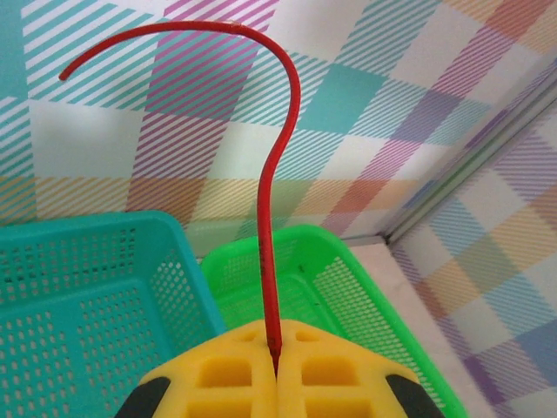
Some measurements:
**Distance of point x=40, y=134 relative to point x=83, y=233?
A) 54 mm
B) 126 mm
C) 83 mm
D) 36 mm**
B

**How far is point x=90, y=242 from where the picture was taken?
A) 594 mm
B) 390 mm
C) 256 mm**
B

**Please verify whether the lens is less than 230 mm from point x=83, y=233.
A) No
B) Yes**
A

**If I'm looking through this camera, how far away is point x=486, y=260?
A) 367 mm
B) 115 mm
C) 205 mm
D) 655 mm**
D

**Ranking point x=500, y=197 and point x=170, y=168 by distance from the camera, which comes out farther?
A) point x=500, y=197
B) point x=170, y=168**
A

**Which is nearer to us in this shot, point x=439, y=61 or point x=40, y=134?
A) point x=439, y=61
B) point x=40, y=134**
B

